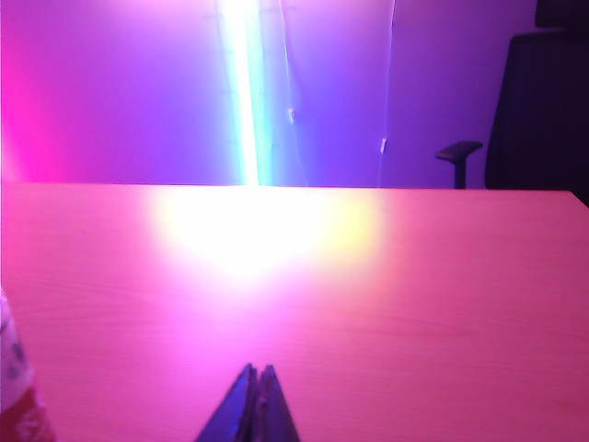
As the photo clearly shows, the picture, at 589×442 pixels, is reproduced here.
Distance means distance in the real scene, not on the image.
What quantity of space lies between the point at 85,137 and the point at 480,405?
232.7 centimetres

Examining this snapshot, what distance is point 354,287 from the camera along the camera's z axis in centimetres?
44.6

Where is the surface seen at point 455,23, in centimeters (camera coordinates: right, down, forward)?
(60.3, -76.2, 163.5)

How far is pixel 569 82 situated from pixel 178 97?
5.216ft

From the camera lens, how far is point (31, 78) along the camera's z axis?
2107mm

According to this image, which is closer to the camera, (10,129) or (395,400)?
(395,400)

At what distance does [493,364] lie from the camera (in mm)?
335

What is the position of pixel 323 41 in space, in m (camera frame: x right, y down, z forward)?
(0.100, -0.748, 1.768)

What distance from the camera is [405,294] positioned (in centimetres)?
43.0

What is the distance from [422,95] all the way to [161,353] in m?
1.661

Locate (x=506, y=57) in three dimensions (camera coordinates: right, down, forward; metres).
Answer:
(0.809, -0.634, 1.645)

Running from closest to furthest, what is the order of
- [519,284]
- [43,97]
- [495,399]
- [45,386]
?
1. [495,399]
2. [45,386]
3. [519,284]
4. [43,97]

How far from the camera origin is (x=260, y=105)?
75.91 inches

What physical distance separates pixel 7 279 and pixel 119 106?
1776mm

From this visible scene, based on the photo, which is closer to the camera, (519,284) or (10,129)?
(519,284)

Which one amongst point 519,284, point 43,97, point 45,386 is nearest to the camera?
point 45,386

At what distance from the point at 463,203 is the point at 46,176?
7.860 feet

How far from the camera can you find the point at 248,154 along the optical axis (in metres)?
2.036

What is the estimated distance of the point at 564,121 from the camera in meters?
1.410

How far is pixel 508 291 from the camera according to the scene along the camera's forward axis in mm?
427

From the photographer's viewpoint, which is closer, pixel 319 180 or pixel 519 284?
pixel 519 284

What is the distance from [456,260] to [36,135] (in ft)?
7.920

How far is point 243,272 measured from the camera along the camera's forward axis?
48.6cm
